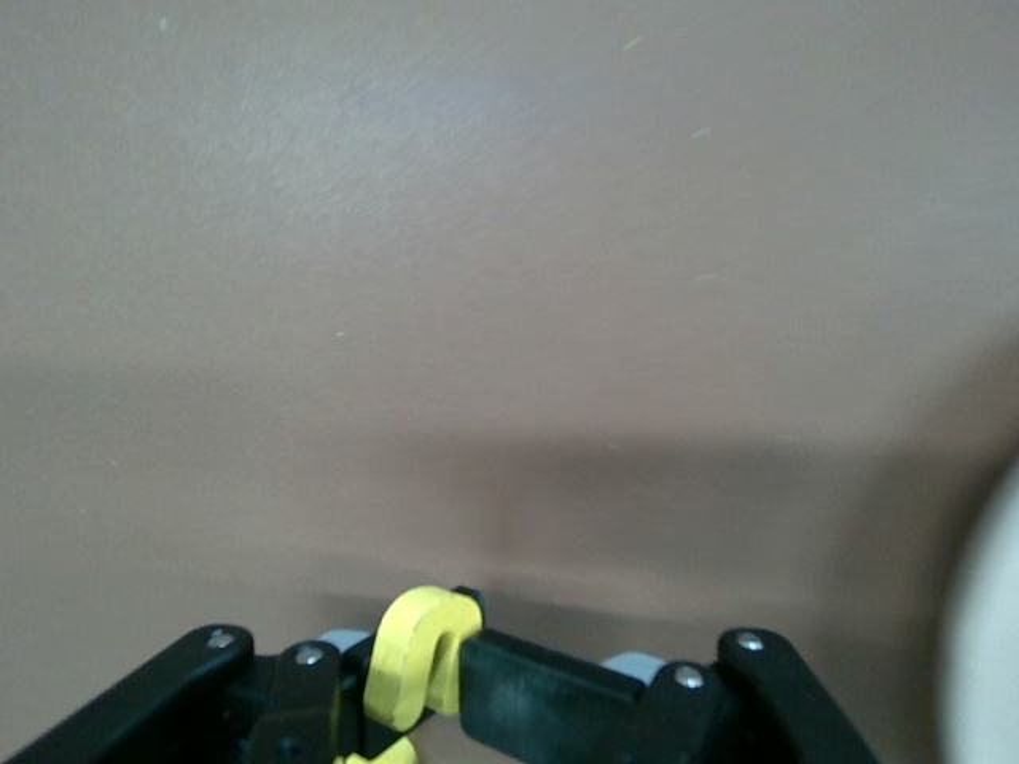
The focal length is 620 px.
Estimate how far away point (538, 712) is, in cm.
9.4
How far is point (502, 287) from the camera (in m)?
0.153
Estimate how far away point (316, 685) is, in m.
0.099
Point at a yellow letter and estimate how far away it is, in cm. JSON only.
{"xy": [411, 653], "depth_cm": 11.3}
